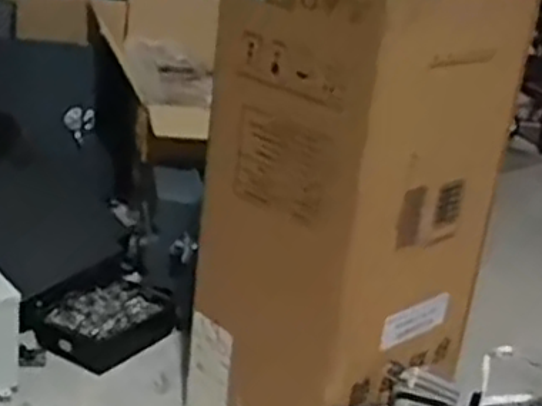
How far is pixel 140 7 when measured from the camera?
7.487 feet

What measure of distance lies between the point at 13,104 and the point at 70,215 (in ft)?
1.516

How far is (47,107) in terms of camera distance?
6.984 feet

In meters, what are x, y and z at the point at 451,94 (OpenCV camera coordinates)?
(0.251, -0.151, 1.209)

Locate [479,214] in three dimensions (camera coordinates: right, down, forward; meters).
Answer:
(0.338, 0.018, 1.404)

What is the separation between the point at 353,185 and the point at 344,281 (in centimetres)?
14.9

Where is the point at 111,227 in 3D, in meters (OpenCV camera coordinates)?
(-0.323, 0.049, 1.786)

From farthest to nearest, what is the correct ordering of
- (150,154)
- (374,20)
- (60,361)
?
(150,154) → (60,361) → (374,20)

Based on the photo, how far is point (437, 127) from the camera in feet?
4.049

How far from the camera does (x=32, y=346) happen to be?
166.7cm

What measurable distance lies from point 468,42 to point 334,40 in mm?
191

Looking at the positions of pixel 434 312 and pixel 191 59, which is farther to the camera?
pixel 191 59

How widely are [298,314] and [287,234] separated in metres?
0.127

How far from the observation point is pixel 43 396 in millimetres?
1575

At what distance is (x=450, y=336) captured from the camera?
1434 mm

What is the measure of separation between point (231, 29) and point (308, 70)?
0.137 metres

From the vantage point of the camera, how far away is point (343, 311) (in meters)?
1.278

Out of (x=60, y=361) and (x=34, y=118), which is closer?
(x=60, y=361)

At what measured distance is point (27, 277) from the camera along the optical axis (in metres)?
1.737

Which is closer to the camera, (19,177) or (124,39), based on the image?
(19,177)

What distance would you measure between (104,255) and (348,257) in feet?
2.157

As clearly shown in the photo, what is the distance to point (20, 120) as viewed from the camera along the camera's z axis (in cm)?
212.2

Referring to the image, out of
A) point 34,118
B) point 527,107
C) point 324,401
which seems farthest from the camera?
point 527,107
